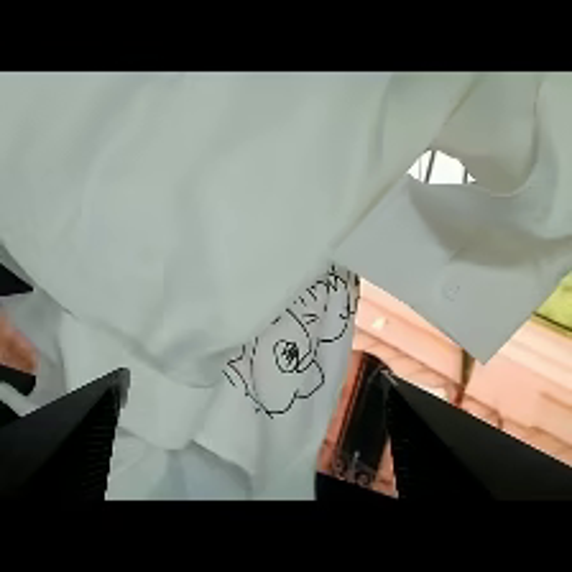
The spot at 361,292 appears at a camera distance of thirteen inches.
The spot at 154,108 appears at a camera distance of thirteen inches.
The spot at 151,478 appears at a camera distance of fifteen inches.
The spot at 195,466 appears at a camera distance of fourteen inches.
The spot at 29,317 appears at a camera distance of sixteen inches.
The spot at 141,151 appears at a camera distance of thirteen inches.
In this image, the depth of the spot at 305,471 is roughly fourteen inches.
As the crow flies, the spot at 141,151 to the spot at 151,478 is eight inches.
